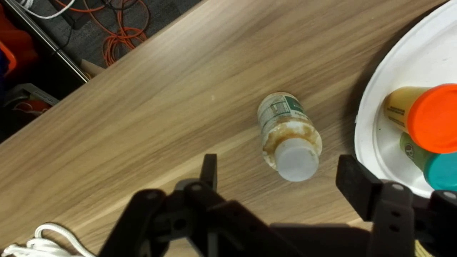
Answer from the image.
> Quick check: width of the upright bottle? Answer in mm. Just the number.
40
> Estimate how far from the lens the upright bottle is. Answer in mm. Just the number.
178
